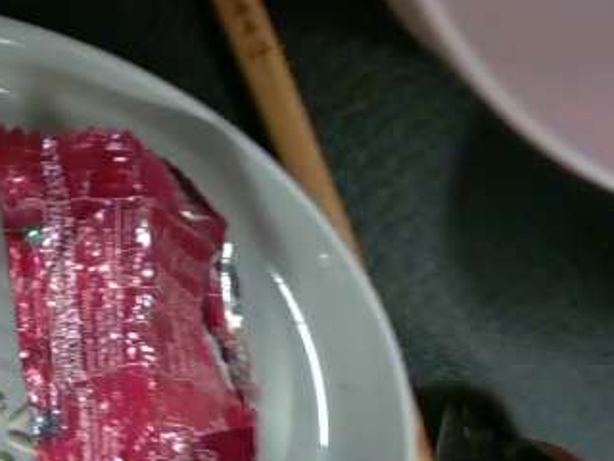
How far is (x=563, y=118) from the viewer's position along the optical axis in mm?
83

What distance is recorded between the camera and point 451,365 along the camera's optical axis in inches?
5.86

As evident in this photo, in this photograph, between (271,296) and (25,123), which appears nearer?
(25,123)

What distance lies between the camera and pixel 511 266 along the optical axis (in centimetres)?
14.5

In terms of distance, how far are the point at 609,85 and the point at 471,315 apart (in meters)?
0.060

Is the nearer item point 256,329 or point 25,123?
point 25,123

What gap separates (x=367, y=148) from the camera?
0.126 metres

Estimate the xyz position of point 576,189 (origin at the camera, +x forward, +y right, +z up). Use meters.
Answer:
(0.143, 0.056, 0.009)

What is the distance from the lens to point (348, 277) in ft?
0.415

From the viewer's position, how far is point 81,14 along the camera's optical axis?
0.103 meters

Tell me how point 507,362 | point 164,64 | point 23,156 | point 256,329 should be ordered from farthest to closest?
point 507,362 > point 256,329 > point 164,64 > point 23,156

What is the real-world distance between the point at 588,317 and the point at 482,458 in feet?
0.262

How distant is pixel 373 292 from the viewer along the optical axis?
0.422 feet

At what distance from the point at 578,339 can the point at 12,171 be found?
130 millimetres

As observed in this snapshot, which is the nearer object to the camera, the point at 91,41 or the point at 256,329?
the point at 91,41

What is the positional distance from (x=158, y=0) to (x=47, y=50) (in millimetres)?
22

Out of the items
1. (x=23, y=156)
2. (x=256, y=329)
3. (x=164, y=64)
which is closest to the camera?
(x=23, y=156)

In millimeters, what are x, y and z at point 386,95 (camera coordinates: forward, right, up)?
(124, 15, 26)

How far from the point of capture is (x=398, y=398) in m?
0.139

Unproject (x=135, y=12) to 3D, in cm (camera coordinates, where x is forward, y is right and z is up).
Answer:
(10.5, -3.0, 3.8)

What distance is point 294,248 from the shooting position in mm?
124

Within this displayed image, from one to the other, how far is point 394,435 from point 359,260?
0.042 metres

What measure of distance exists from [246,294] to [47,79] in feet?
0.186
